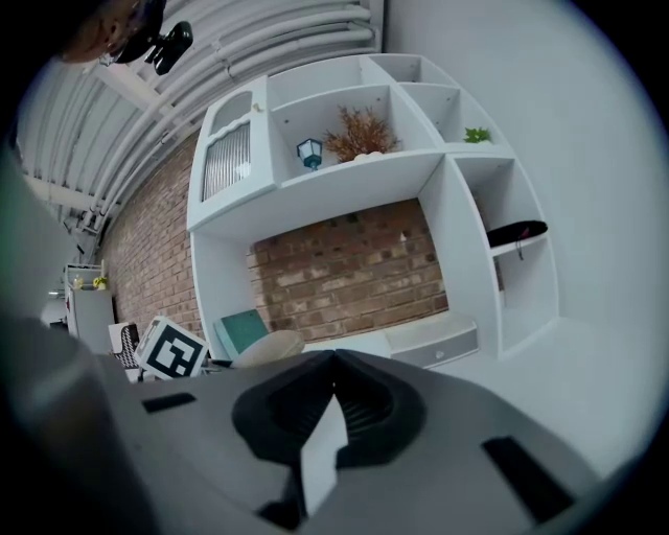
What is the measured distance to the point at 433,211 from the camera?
429 millimetres

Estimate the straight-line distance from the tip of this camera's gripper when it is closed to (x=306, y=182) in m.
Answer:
0.33

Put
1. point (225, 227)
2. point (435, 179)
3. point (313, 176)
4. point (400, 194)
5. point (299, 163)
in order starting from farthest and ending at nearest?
point (299, 163) > point (400, 194) > point (225, 227) > point (435, 179) > point (313, 176)

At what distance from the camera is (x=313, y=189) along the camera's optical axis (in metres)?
0.35

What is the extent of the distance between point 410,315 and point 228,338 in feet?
1.99

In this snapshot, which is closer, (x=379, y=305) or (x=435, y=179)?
(x=435, y=179)

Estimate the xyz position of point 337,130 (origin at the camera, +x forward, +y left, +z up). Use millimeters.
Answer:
(457, 0, 499)

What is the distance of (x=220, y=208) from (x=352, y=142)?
40.9 centimetres

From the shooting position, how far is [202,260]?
0.36 metres

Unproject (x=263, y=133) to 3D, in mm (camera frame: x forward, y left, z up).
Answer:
(315, 191, 356)

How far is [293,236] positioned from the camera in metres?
0.63

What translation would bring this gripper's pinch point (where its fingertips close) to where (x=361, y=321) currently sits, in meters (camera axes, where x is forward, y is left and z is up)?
(0.478, -0.098, -0.147)

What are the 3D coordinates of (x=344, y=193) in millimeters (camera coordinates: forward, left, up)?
(405, -20, 206)

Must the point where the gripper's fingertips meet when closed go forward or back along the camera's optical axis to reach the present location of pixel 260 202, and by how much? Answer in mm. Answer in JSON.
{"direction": "forward", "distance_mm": 236}

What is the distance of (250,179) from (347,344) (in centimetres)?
55.7

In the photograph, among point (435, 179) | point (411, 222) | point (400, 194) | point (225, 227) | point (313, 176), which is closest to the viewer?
point (313, 176)

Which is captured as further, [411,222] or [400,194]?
[411,222]

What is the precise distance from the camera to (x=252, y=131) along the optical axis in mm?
324

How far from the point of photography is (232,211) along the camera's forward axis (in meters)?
0.34

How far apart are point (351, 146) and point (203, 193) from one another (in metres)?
0.45

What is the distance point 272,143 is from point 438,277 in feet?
2.32

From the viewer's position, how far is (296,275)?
2.029 ft

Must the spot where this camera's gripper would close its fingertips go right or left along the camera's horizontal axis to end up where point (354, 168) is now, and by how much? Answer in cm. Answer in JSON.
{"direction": "right", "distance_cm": 4.5}

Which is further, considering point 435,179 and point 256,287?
point 256,287

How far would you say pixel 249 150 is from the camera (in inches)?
12.86

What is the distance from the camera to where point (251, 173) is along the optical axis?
0.31m

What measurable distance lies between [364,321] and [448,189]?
508 mm
